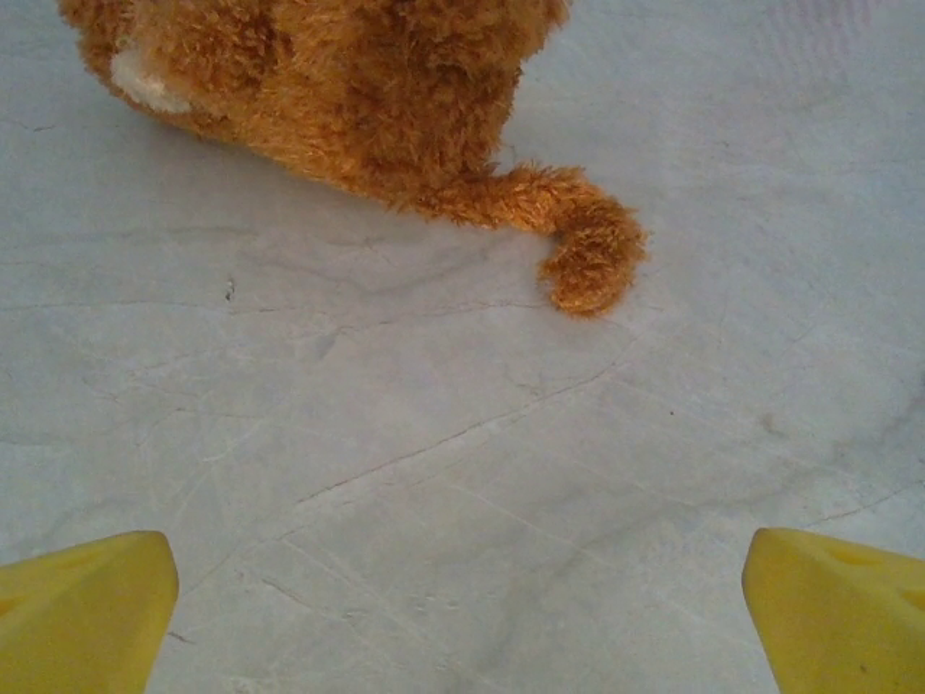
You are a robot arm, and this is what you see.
(1) Fingertips: closer than 0.3m to the plush toy at column 380, row 100?
A: Yes
B: No
Solution: A
